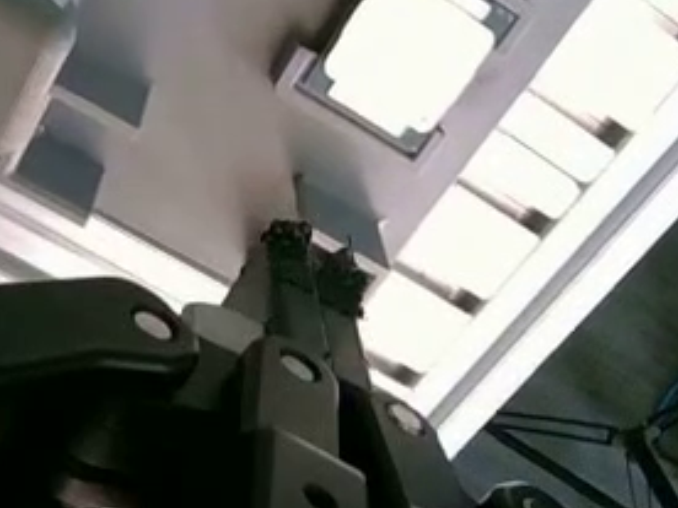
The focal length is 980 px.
Input: Estimate how far from the lens point (266, 469) is.
[A] 0.091 metres [B] 0.149 metres
Output: [A]
Input: Depth of point (431, 430) from the viewer?
[A] 0.639 metres [B] 0.378 metres [C] 0.133 metres [D] 0.224 metres
Output: [C]
Input: Give me the range from the camera to point (652, 283).
[A] 1.399 metres [B] 0.906 metres
Output: [A]
Input: Relative to the camera, is point (381, 96) farther off than point (82, 506)?
[A] Yes [B] No
Output: [A]
Input: Please report the distance between the lens and point (20, 60).
[A] 0.184 metres [B] 0.092 metres
Output: [A]
Input: Where along the depth axis is point (630, 146), counting from the camera?
[A] 0.366 metres [B] 0.772 metres [C] 1.631 metres [D] 3.443 metres
Output: [A]
